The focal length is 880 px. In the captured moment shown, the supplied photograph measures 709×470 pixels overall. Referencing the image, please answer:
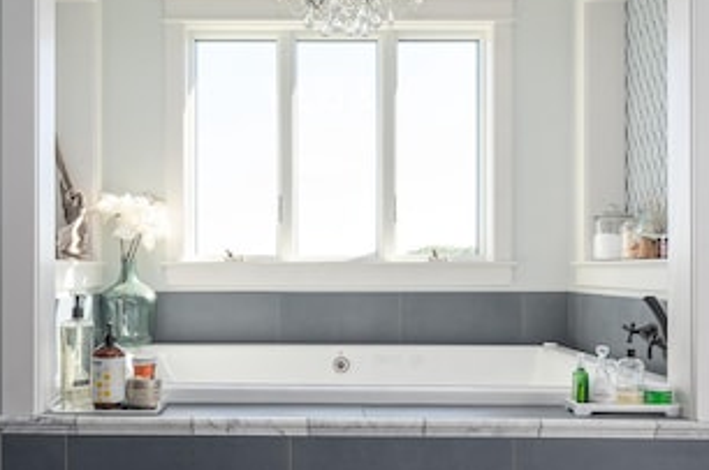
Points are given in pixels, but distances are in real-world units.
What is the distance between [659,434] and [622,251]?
1.35 meters

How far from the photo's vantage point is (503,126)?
4236mm

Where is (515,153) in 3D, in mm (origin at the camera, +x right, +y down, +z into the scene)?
(754, -380, 4249)

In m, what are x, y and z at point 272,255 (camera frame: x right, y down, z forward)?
(-0.40, 0.10, 4.20)

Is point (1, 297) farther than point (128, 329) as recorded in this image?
No

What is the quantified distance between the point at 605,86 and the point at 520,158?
49 centimetres

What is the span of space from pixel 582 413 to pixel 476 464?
0.34 metres

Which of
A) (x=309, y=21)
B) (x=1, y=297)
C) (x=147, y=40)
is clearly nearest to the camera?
(x=1, y=297)

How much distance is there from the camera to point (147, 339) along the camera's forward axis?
3.80 meters

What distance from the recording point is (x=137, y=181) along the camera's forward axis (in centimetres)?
409

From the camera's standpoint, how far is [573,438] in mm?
2413

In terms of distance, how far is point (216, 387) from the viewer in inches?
102

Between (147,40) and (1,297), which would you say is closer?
(1,297)

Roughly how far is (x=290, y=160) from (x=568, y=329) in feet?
5.02

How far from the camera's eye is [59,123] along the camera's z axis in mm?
3841

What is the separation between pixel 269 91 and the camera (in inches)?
169

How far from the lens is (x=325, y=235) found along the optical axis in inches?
168

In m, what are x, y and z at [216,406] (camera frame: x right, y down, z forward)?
(-0.41, 0.50, 2.55)

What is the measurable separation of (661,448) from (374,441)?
78 cm

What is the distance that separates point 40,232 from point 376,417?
1068mm

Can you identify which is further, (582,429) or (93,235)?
(93,235)

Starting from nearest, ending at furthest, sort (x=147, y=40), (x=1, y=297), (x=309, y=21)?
1. (x=1, y=297)
2. (x=309, y=21)
3. (x=147, y=40)

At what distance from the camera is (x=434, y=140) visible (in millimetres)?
4329
